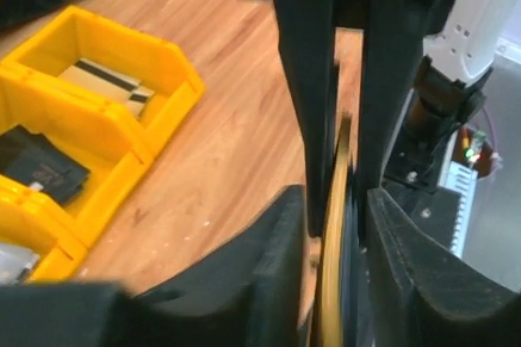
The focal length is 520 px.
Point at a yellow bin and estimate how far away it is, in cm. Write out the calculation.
Position in the image: (80, 36)
Edge pixels: (45, 27), (186, 113)
Size in pixels = √((186 − 45)² + (113 − 27)²) = 165 px
Actual size ≈ 18.5 cm
Distance = focal length × actual size ÷ size in pixels = 520 × 18.5 ÷ 165 = 58.3 cm
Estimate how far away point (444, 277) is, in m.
0.082
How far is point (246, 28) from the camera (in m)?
0.776
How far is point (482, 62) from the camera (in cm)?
55.7
